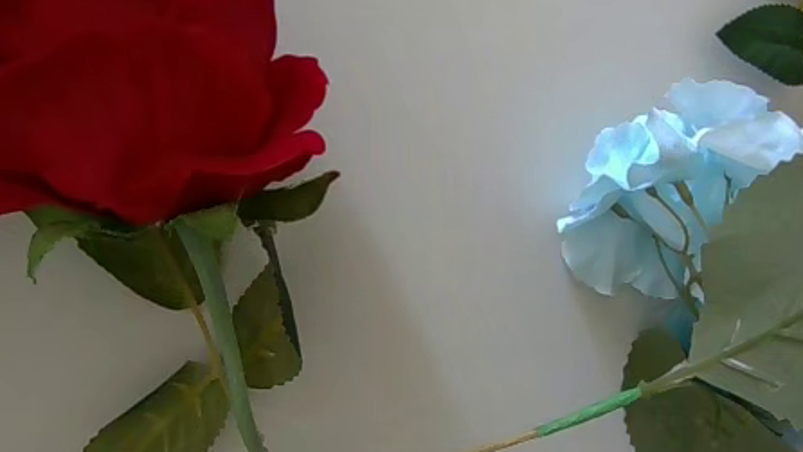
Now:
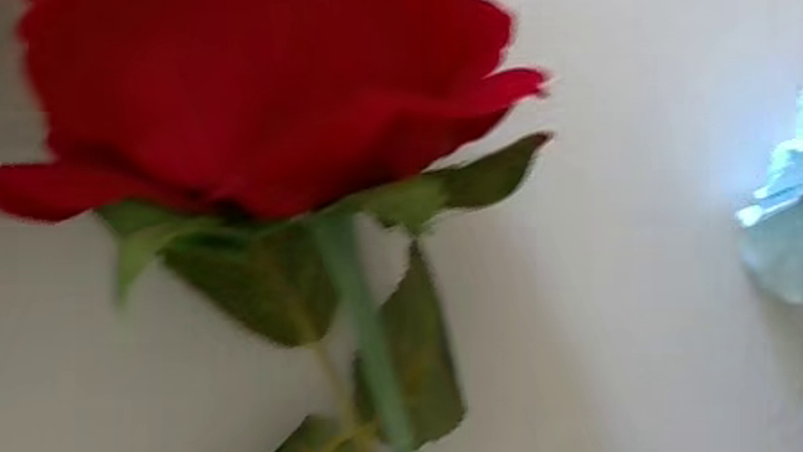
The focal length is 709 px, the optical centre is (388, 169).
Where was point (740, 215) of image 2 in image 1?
[558, 223]
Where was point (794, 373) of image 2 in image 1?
[600, 349]
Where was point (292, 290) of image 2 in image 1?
[178, 268]
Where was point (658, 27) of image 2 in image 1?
[494, 71]
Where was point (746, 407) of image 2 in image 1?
[556, 373]
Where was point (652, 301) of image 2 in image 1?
[478, 287]
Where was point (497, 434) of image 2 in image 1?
[342, 383]
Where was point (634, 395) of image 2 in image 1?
[459, 359]
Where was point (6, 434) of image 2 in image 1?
out of view
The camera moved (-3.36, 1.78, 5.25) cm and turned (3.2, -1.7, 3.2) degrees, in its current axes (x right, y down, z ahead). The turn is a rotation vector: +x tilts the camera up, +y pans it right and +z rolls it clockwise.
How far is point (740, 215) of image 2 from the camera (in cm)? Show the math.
In image 1: (558, 223)
Lens distortion: small
With the camera's turn undone = (558, 223) rotated by (-3.2, 1.7, -3.2) degrees = (585, 253)
Shift in x = 585 − 740 = -155 px
Pixels from centre = 585 − 388 = 197 px
Depth = (focal length × move right − pixels from centre × move ahead) ÷ shift = (709 × (-3.36) − 197 × 5.25) ÷ (-155) = (-2382.24 − 1034.25) ÷ (-155) = -3416.49 ÷ (-155) = 22.0 cm
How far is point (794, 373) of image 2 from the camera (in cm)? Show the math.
In image 1: (600, 349)
Lens distortion: small
With the camera's turn undone = (600, 349) rotated by (-3.2, 1.7, -3.2) degrees = (638, 381)
Shift in x = 638 − 794 = -156 px
Pixels from centre = 638 − 388 = 250 px
Depth = (focal length × move right − pixels from centre × move ahead) ÷ shift = (709 × (-3.36) − 250 × 5.25) ÷ (-156) = (-2382.24 − 1312.5) ÷ (-156) = -3694.74 ÷ (-156) = 23.7 cm
